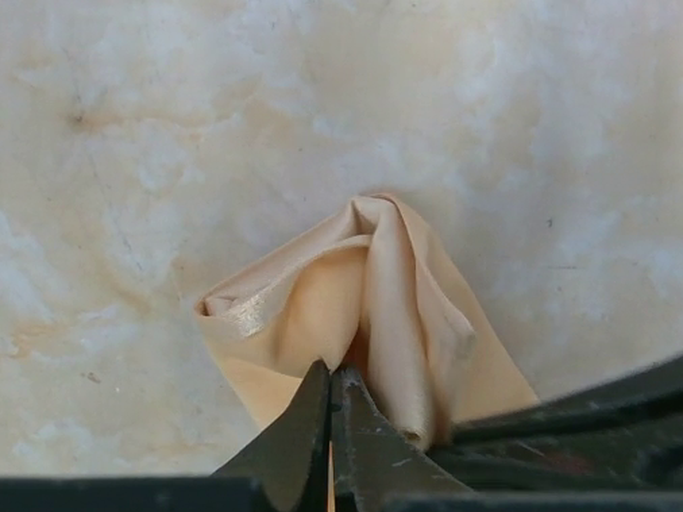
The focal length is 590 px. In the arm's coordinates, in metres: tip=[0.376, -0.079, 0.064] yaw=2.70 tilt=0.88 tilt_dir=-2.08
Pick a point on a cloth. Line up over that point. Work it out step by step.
Cloth: at (358, 299)
Going straight down, the gripper lands at: (323, 361)
Gap right in the image: about 0.006 m
Gap up in the image: about 0.020 m
Image right, in the arm's axes = (cos(yaw), sin(yaw)) = (cos(2.70), sin(2.70)) = (-0.904, 0.427)
Image up, in the arm's axes = (-sin(yaw), cos(yaw)) = (-0.427, -0.904)
Move = gap right * image right + gap up * image up = 0.006 * (-0.904, 0.427) + 0.020 * (-0.427, -0.904) = (-0.014, -0.016) m
Goal = tip + move = (0.376, -0.079) + (-0.014, -0.016) = (0.362, -0.095) m
Distance to move = sqrt((-0.014)^2 + (-0.016)^2) = 0.021 m
Lined up to begin with (within 0.02 m)? 0.021 >= 0.02, so no
